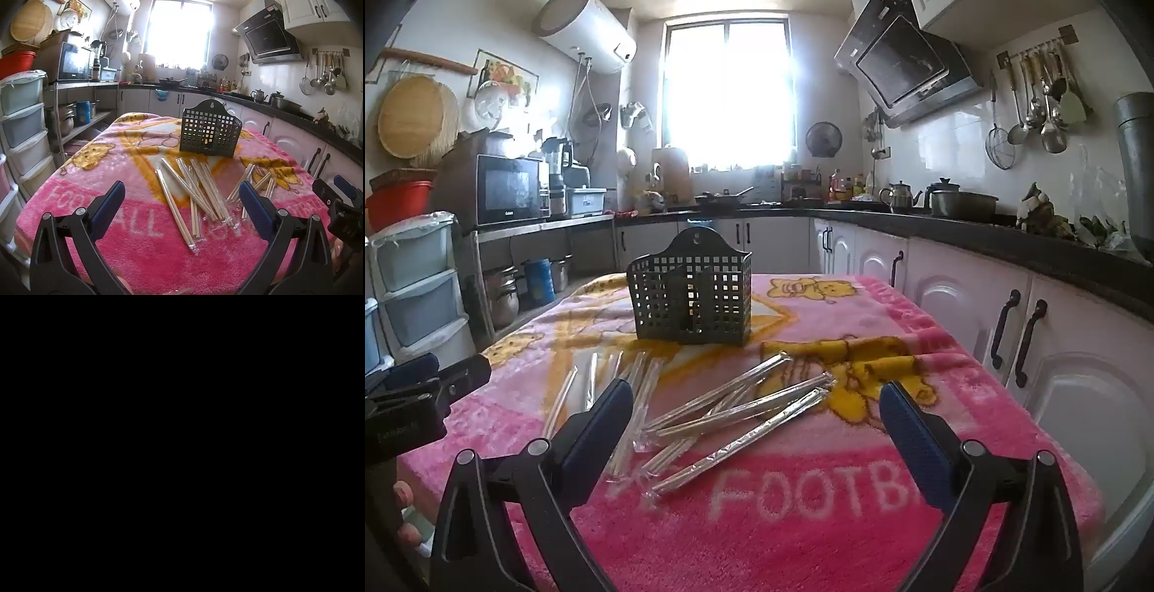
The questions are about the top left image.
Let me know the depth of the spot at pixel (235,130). Approx. 38.7 cm
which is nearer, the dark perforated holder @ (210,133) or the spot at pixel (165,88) The dark perforated holder @ (210,133)
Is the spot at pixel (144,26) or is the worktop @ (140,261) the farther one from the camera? The spot at pixel (144,26)
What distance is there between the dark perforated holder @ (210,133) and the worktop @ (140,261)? Approx. 35.3 cm
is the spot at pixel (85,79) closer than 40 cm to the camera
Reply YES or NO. NO
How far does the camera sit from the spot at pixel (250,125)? Approx. 92.9 cm
